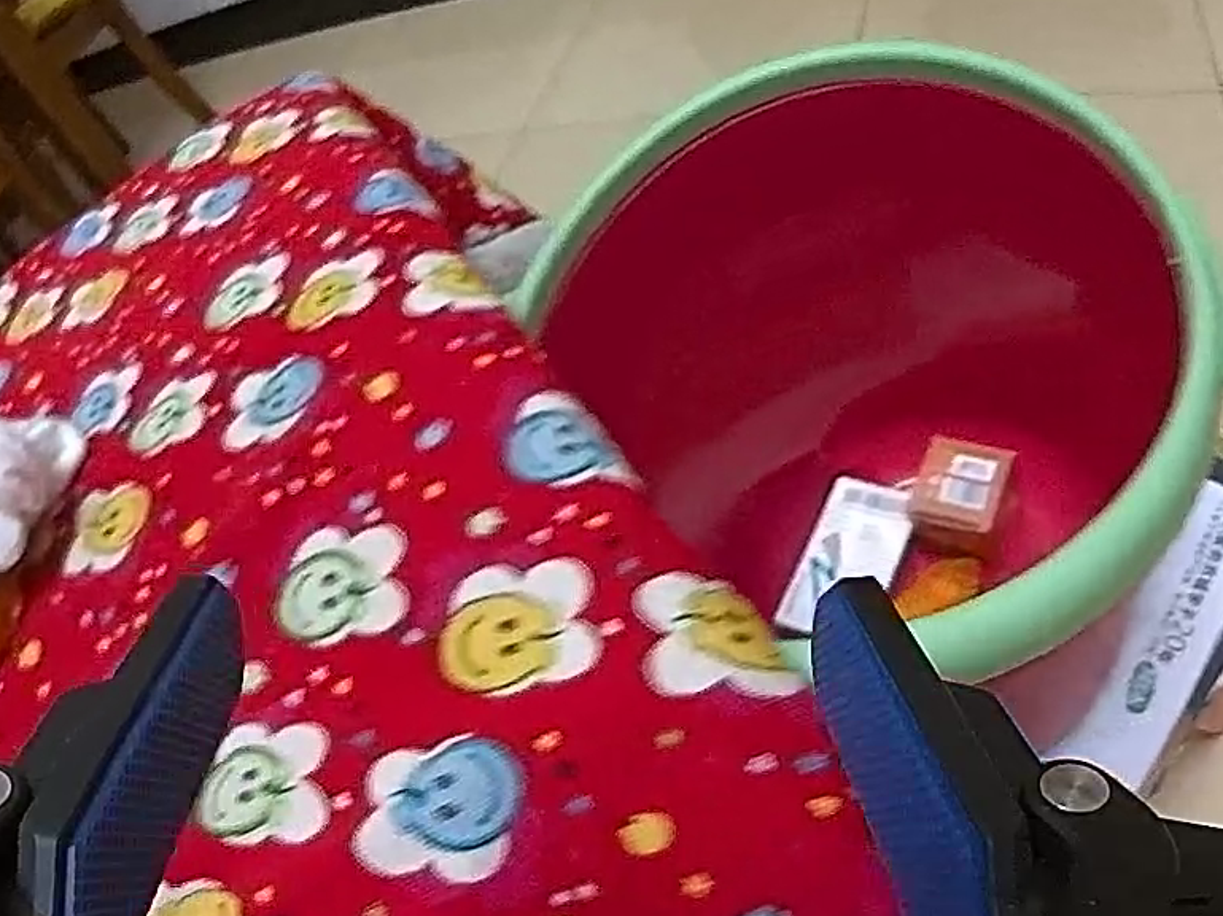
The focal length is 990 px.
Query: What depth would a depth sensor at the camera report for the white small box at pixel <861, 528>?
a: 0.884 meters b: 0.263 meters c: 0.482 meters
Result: c
